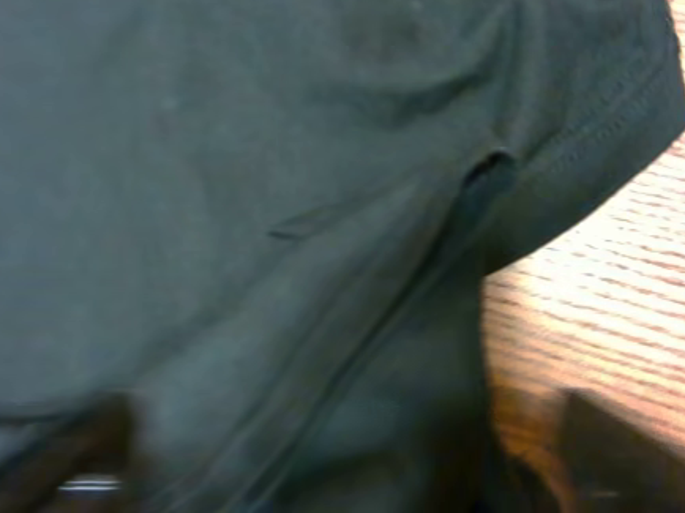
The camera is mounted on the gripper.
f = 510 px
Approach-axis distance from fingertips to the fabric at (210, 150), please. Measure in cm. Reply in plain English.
12.1 cm along the approach axis.
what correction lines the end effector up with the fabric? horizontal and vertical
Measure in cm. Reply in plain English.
Go 5.3 cm to the left and 1.5 cm up.
